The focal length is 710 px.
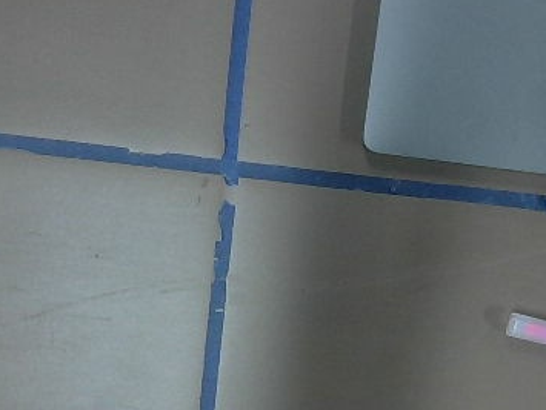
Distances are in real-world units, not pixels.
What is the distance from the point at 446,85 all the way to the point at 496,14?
1.98 inches

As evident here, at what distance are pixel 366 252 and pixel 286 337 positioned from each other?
76 mm

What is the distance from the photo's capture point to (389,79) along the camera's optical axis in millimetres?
435

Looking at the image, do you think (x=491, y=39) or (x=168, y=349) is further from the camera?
(x=168, y=349)

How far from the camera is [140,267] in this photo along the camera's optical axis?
1.508 ft

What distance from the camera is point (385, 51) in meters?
0.434

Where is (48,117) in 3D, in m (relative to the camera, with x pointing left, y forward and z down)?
(0.138, 0.455, -0.053)

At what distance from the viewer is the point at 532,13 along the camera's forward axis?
429 mm

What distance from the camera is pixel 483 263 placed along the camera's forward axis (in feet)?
1.475

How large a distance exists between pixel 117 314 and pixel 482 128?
259 millimetres

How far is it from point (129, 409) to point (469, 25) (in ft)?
1.068

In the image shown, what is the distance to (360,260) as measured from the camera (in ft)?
1.486

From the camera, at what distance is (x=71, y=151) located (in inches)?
17.93

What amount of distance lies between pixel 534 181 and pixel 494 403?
148 mm

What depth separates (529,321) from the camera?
0.445 m

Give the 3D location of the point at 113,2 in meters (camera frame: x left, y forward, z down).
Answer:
(0.096, 0.447, -0.122)

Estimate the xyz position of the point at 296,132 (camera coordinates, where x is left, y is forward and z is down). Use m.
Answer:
(-0.015, 0.449, -0.045)

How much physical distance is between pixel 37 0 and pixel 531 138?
31.1cm

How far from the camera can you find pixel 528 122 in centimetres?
43.4
